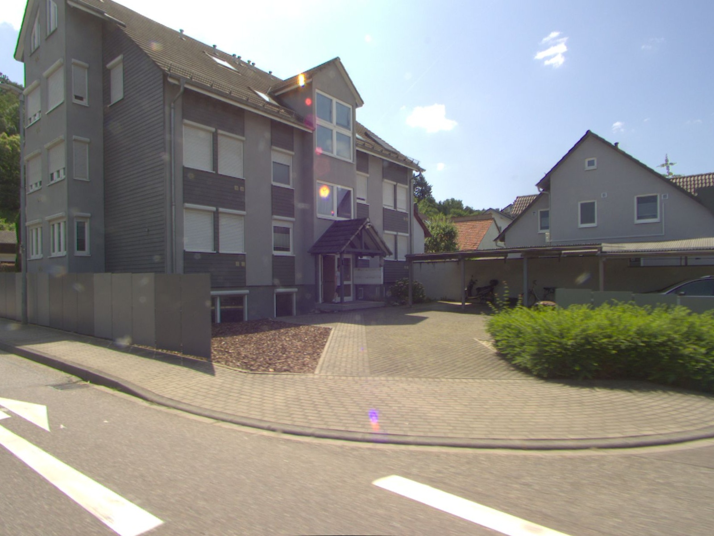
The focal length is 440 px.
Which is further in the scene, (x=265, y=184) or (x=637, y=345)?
(x=265, y=184)

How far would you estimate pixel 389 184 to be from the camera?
23.7 metres

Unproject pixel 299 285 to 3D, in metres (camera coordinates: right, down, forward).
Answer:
(-2.43, 0.72, 18.22)

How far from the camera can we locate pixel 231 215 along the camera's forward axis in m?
15.6

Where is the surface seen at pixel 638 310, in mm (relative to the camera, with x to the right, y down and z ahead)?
(4646, 679, 7378)

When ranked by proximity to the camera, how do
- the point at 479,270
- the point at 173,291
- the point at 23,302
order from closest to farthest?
1. the point at 173,291
2. the point at 23,302
3. the point at 479,270

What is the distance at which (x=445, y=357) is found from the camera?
27.7 ft

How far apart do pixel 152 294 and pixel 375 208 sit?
15.3 metres

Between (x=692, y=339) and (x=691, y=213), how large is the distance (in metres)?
19.4

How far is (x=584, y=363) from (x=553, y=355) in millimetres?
477

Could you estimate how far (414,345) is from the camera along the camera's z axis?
9614 millimetres

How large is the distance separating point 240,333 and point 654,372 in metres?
8.15

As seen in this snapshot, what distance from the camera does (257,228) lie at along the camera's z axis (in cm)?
1644

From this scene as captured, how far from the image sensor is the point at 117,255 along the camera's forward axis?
51.2 feet

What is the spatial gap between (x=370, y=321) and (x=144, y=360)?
7.38 m

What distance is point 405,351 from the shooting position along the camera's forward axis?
8783 millimetres

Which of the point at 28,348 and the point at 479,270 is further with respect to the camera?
the point at 479,270

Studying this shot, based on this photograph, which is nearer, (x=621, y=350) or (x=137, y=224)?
(x=621, y=350)

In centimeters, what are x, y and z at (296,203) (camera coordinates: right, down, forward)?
(-252, -259, 1810)

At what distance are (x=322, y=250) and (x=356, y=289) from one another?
3528 mm

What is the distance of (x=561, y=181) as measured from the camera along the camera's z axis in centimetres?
2546

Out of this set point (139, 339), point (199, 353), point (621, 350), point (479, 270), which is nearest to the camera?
point (621, 350)

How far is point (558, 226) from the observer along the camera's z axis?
2553cm
